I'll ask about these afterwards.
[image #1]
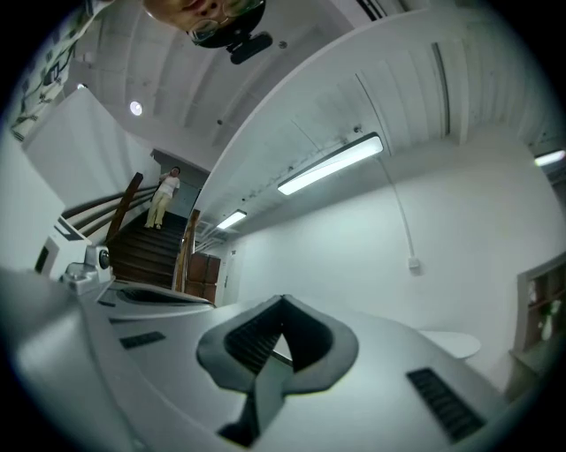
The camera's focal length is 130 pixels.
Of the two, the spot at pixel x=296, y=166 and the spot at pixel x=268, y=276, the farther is the spot at pixel x=268, y=276.
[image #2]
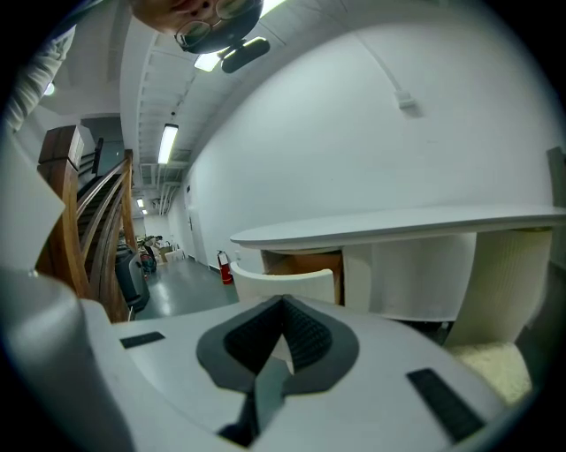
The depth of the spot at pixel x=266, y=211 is 3.6 feet.
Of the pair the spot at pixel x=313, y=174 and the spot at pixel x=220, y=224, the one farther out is the spot at pixel x=220, y=224.
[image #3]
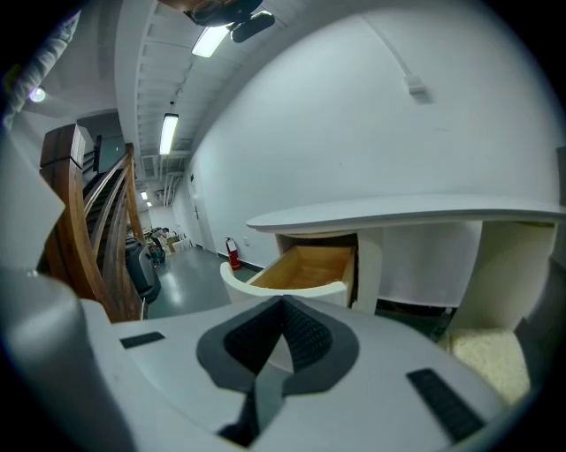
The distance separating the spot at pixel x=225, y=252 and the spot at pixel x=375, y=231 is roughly 7.6 feet.
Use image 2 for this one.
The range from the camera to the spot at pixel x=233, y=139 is 4.2 feet.
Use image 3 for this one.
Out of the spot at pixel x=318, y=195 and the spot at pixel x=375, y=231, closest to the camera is the spot at pixel x=375, y=231.
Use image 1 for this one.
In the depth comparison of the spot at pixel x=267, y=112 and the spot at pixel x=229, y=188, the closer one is the spot at pixel x=267, y=112.
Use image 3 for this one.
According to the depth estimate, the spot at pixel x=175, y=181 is 11.4 feet from the camera.
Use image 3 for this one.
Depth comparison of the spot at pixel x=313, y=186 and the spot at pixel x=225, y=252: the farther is the spot at pixel x=225, y=252.
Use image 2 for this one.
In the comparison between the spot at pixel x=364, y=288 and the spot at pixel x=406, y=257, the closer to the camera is the spot at pixel x=364, y=288.
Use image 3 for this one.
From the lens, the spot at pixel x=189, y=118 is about 5.2 feet away.
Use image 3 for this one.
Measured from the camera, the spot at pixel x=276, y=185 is 3.5 feet away.
